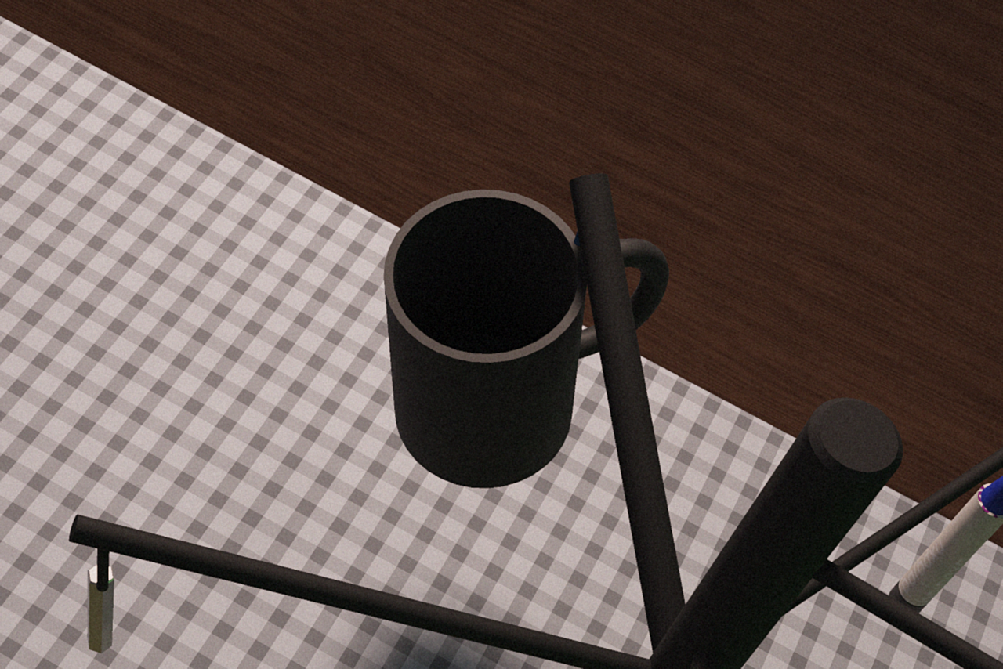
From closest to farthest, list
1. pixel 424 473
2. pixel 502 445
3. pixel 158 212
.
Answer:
pixel 502 445 → pixel 424 473 → pixel 158 212

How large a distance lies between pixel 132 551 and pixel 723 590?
15.9 cm

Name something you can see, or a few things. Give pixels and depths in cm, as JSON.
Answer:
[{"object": "mug", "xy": [493, 304], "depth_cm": 63.1}]

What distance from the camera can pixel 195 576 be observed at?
2.300ft

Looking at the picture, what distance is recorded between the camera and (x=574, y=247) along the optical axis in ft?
1.844

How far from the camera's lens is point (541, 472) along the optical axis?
761 mm

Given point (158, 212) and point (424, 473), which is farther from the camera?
point (158, 212)

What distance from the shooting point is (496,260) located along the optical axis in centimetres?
60.5

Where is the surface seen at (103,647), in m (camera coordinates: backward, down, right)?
(-0.520, 0.095, -0.121)

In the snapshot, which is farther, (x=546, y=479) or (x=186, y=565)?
(x=546, y=479)

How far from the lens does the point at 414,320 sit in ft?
2.016

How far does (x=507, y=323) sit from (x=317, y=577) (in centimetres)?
18.4

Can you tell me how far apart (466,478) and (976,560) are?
28.8 cm

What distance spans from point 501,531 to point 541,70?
1.397 m

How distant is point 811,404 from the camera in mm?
1877

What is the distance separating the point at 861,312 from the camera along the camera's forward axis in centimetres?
196.4

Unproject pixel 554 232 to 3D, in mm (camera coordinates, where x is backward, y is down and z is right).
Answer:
(-571, -34, 18)

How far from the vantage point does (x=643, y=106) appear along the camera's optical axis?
81.76 inches
